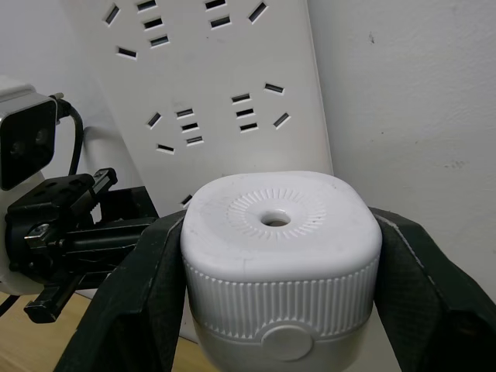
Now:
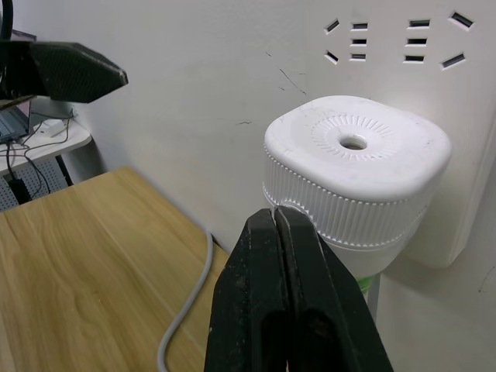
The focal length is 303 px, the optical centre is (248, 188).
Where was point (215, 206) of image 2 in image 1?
hidden
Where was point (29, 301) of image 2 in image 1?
out of view
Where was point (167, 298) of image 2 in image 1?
out of view
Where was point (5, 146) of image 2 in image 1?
out of view
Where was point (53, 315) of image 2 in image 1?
out of view
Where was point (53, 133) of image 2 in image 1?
out of view
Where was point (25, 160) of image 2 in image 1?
out of view
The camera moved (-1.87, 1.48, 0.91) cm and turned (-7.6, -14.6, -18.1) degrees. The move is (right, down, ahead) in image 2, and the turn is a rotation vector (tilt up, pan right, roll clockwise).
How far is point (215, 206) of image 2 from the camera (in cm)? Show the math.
Match in image 1: hidden, so can't triangulate
Depth by eye ~ 40.9 cm
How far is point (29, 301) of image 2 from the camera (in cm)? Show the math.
Match in image 1: out of view, so can't triangulate
Depth by eye ~ 35.9 cm
